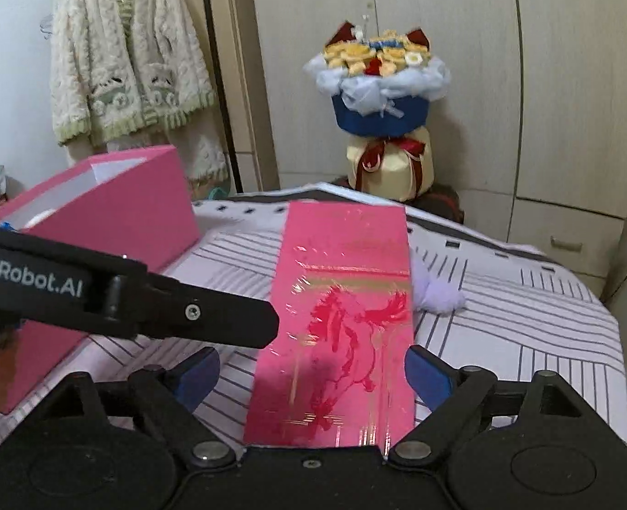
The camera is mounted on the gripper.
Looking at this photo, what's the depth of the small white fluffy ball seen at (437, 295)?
0.224 metres
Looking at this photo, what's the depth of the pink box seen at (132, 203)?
0.280 metres
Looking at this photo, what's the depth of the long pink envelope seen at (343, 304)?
0.208 metres
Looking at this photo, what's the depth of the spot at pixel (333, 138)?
0.927 metres
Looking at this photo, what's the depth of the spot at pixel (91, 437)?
0.051 metres
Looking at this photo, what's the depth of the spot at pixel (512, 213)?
0.792 metres
